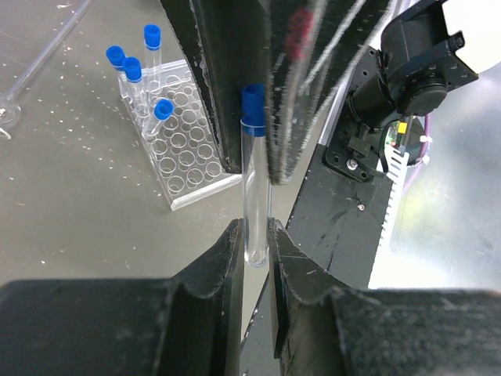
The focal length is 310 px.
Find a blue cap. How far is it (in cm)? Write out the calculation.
Location: (152, 30)
Edge pixels: (152, 24), (152, 50)
Size in the image = 50 - 24 = 26 px
Physical size: about 1.9 cm
Distance = focal length * physical size / size in the image = 310 * 1.9 / 26 = 22.7 cm
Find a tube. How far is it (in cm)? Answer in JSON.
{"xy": [256, 184], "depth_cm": 12.5}
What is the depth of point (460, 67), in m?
0.26
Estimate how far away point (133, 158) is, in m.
0.30
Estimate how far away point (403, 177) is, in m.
0.40
